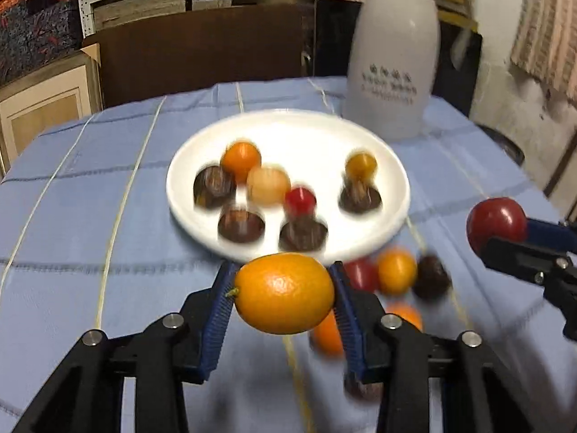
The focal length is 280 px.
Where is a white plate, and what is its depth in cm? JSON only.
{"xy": [195, 156], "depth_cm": 31.6}
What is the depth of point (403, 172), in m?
0.284
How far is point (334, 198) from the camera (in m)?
0.296
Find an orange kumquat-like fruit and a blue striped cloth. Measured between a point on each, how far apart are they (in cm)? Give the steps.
Orange kumquat-like fruit: at (284, 292), depth: about 9.8 cm
Blue striped cloth: at (60, 219), depth: about 26.2 cm
Difference in the image plane: about 27.4 cm
Depth difference = 26.2 - 9.8 = 16.4 cm
Distance = sqrt(difference in the image plane^2 + depth difference^2) = sqrt(27.4^2 + 16.4^2) = 31.9 cm
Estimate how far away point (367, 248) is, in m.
0.209
